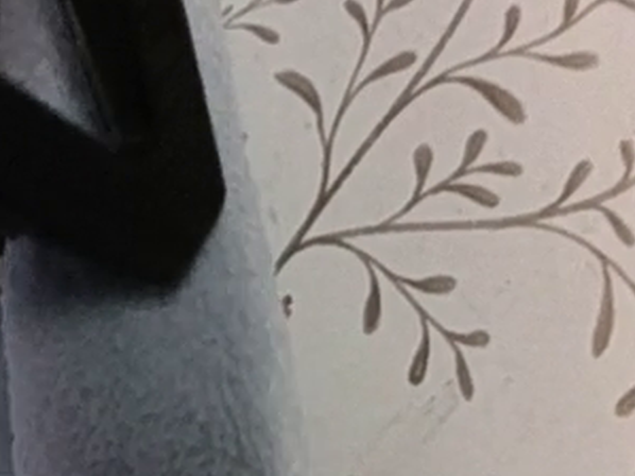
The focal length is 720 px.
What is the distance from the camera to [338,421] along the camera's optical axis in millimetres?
113

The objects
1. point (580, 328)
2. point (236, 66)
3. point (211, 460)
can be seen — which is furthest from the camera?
point (236, 66)

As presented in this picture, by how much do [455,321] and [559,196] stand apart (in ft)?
0.085

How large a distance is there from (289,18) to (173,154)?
0.061 meters

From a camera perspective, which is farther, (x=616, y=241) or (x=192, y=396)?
(x=616, y=241)

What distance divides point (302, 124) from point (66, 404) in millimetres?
65

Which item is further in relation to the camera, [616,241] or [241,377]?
[616,241]

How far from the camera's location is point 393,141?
0.119 metres

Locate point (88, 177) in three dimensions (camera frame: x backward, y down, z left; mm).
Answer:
(-64, -6, 21)

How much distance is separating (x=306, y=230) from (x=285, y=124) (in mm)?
19

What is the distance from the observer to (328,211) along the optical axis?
12.0 cm

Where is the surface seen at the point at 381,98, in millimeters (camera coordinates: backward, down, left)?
(-120, -23, -11)

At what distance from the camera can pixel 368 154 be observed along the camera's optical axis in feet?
0.392

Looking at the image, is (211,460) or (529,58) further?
(529,58)

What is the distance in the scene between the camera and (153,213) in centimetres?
7.4

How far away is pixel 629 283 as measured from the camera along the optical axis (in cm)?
10.5

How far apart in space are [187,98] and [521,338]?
6.3 centimetres

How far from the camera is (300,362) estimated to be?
0.117 meters

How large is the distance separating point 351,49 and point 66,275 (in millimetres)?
67

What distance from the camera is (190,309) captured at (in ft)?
0.266

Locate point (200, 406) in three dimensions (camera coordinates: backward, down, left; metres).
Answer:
(-0.078, 0.019, 0.013)

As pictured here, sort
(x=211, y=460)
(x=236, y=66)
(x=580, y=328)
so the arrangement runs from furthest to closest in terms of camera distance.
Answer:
(x=236, y=66), (x=580, y=328), (x=211, y=460)

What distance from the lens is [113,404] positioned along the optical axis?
0.253ft
